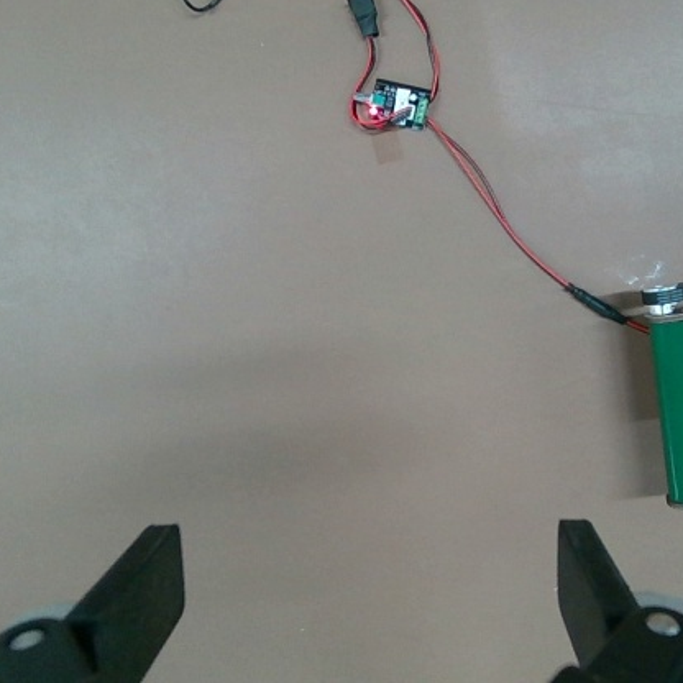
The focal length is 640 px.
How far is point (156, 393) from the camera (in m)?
0.600
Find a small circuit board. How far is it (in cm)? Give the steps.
Position in the image: (399, 100)
Endpoints: (369, 97), (425, 111)
Size in pixels = sqrt((425 - 369)^2 + (111 - 97)^2) = 58 px
Physical size: about 4.9 cm
Depth = focal length * physical size / size in pixels = 640 * 4.9 / 58 = 54.1 cm
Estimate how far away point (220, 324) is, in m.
0.588
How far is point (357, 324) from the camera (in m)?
0.579
